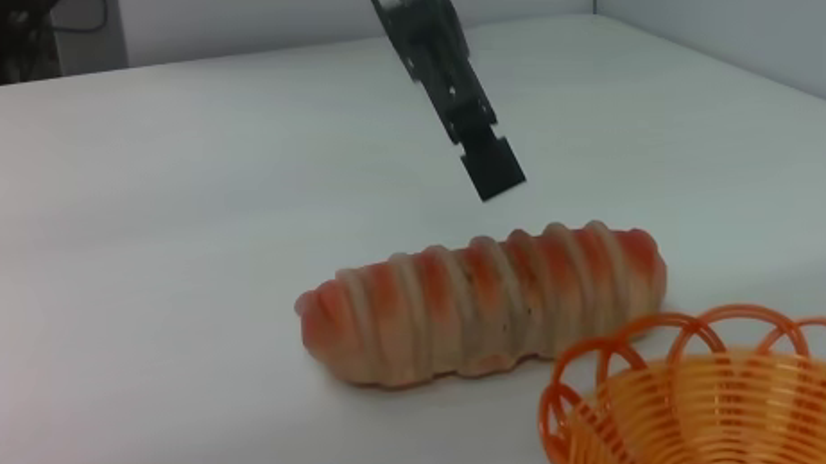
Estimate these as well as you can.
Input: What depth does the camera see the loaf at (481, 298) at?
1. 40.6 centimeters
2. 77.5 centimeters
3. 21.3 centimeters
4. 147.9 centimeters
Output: 1
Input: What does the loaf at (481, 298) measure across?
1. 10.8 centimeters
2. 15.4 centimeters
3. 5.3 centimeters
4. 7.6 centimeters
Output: 3
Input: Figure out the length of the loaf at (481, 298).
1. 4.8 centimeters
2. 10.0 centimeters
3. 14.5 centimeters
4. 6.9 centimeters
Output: 3
